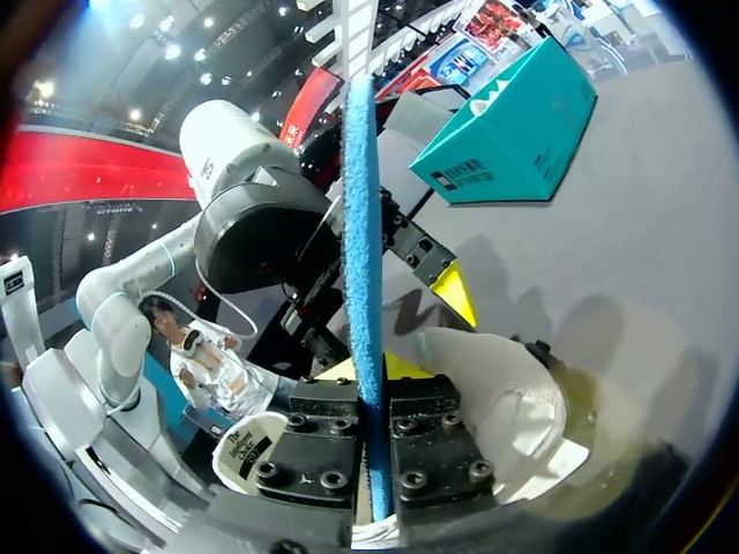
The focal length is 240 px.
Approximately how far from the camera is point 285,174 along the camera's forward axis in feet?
0.571

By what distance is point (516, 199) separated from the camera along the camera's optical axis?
313 millimetres

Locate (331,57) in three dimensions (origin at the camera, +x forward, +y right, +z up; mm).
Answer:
(4958, -1202, 5892)

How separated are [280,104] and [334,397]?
696.2 centimetres

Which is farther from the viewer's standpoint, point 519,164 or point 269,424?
point 519,164

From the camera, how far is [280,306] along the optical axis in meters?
2.541

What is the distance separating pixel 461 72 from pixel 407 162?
5581 millimetres

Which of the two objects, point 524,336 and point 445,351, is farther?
point 524,336

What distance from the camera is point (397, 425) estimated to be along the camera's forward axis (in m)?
0.062

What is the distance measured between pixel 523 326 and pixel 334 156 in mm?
2608

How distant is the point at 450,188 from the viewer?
1.611 ft

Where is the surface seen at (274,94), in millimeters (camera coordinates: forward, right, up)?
(4849, -2621, 4498)

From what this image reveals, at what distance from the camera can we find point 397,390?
76 mm

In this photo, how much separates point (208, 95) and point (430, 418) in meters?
6.492

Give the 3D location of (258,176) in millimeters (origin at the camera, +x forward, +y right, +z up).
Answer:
(159, -86, 67)

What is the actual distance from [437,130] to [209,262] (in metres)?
0.711

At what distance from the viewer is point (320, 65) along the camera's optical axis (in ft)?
16.351

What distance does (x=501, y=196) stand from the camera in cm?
34.7

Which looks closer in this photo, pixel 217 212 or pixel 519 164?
pixel 217 212

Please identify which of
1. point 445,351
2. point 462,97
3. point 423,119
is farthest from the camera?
point 462,97

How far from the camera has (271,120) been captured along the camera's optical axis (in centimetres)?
512.6

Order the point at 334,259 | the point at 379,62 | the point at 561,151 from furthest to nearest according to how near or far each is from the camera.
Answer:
the point at 379,62 > the point at 561,151 > the point at 334,259

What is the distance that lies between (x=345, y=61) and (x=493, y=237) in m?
7.795
